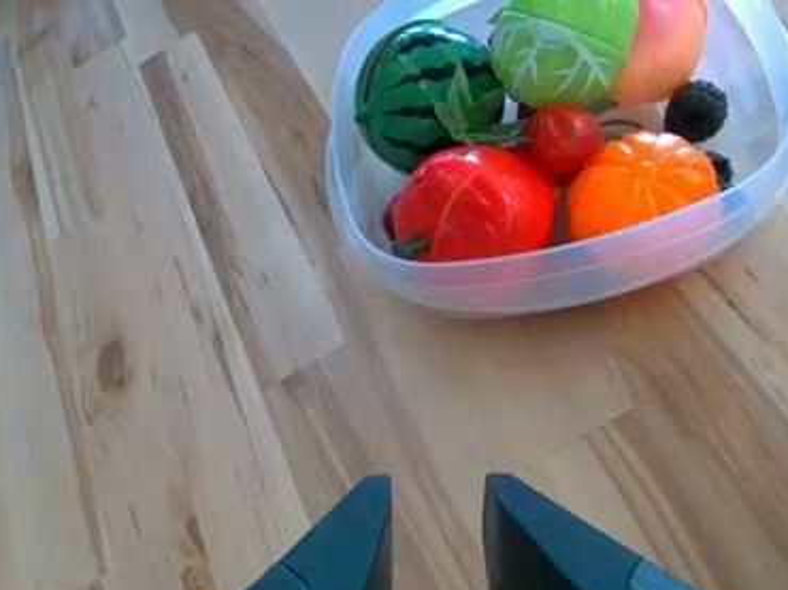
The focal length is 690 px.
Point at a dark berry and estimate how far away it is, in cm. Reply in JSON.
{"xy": [695, 113], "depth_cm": 27.8}
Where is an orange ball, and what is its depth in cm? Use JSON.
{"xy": [648, 177], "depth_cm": 25.4}
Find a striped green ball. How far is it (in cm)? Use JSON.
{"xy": [424, 52], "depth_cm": 28.1}
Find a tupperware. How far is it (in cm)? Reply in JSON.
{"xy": [576, 273], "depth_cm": 25.0}
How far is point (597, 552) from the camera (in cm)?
7.7
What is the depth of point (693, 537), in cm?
22.6
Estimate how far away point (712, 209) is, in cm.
24.2
